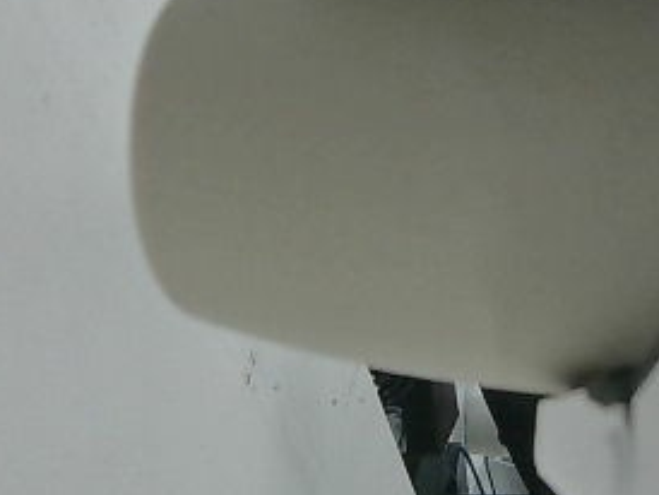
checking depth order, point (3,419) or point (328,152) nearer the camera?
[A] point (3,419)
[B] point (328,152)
[B]
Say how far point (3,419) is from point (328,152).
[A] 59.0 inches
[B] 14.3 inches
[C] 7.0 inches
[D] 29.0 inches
[B]
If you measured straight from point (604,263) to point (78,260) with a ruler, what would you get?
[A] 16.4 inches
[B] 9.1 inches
[A]
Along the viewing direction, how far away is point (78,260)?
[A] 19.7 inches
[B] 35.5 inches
[A]
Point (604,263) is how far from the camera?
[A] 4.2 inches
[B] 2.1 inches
[A]
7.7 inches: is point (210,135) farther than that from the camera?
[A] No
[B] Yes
[A]
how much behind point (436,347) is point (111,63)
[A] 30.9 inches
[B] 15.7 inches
[B]
